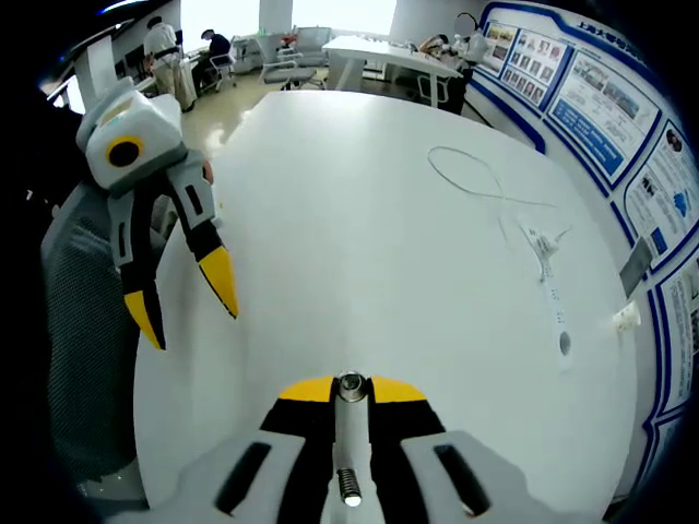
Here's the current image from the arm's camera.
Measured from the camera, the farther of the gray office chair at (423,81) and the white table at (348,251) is the gray office chair.
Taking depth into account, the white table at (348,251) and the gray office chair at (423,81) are 2.199m apart.
